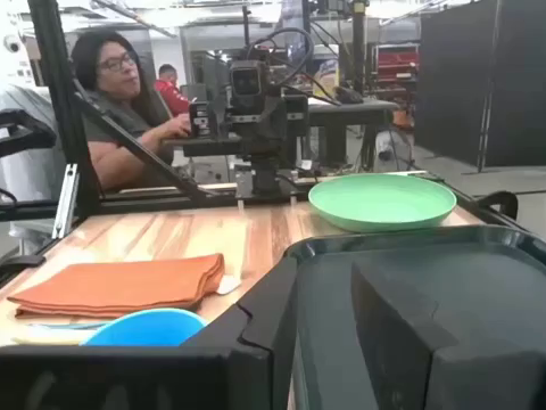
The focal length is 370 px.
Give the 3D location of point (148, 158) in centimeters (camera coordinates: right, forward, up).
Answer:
(-24.4, 73.7, 9.1)

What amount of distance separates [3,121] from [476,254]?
850mm

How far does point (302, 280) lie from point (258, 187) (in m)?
0.33

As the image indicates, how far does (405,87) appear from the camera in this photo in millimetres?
4659

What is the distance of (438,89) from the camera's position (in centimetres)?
432.5

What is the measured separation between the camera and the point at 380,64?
15.211 ft

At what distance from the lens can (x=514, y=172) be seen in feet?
12.46

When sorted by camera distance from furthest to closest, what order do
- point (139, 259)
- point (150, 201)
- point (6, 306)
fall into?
point (150, 201) → point (139, 259) → point (6, 306)

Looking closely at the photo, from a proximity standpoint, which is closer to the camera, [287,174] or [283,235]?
[283,235]

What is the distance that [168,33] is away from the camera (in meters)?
3.95

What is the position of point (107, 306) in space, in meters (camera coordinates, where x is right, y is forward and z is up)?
(-0.184, 0.418, -0.113)

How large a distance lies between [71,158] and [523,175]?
4170 millimetres

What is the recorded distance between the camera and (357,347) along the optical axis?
34.2 centimetres

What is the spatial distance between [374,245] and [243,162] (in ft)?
1.13

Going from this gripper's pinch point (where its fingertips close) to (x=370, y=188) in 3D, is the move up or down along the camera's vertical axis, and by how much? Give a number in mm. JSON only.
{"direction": "up", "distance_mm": 53}

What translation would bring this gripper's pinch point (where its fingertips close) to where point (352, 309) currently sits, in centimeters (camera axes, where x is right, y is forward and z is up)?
(7.1, 29.2, -9.5)

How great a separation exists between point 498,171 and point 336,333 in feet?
14.07

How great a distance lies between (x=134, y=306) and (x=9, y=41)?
12.496 ft

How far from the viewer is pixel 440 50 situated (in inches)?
165.02

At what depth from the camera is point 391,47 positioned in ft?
14.87

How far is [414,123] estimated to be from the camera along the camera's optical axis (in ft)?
15.90

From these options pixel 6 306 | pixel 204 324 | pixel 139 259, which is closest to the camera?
pixel 204 324

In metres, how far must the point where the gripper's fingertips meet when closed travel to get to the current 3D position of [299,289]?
0.35

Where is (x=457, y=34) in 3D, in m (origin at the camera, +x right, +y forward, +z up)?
(2.025, 3.927, 1.863)

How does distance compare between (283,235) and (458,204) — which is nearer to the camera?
(283,235)

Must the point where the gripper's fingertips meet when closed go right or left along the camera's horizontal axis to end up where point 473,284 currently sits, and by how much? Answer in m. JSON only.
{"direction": "right", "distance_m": 0.225}

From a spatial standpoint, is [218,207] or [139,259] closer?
[139,259]
